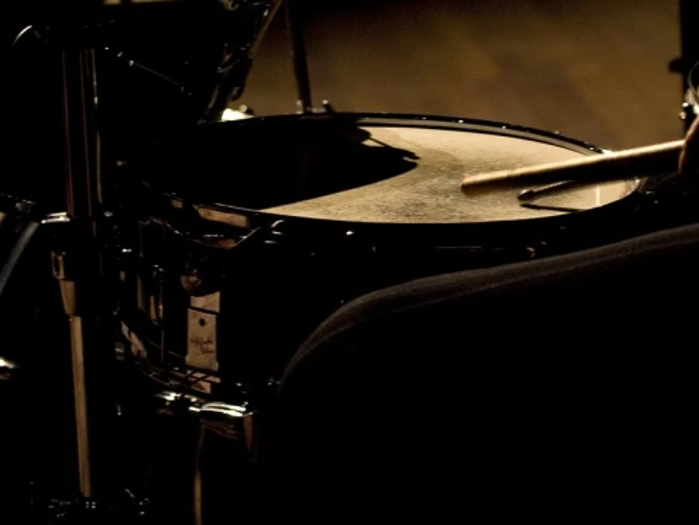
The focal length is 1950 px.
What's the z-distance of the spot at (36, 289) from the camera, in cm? About 155 cm.
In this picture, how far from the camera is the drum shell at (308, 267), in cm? About 122 cm.
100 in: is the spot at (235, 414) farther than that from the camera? No.
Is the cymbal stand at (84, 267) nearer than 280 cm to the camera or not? Yes.
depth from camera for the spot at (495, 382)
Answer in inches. About 42 in.
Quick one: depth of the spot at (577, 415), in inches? About 42 in.
